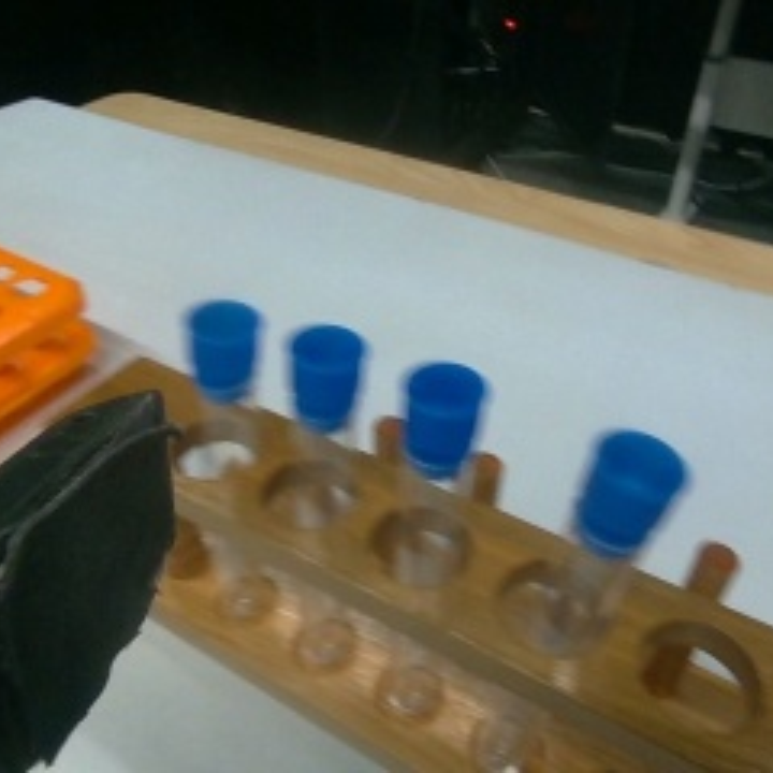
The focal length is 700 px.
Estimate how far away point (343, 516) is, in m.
0.157
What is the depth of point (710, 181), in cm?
183.3
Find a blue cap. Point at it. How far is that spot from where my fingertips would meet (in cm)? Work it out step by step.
Where the fingertips would meet: at (465, 439), depth ≈ 11.2 cm
Blue cap: at (636, 475), depth ≈ 11.5 cm
Ahead = object depth - fingertip depth = 11.5 - 11.2 = 0.3 cm
Right of the fingertips ≈ 2.8 cm
Down from the fingertips ≈ 0.6 cm
Total distance = sqrt(ahead^2 + right^2 + down^2) = sqrt(0.3^2 + 2.8^2 + 0.6^2) = 2.9 cm
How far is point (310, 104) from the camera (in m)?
1.570
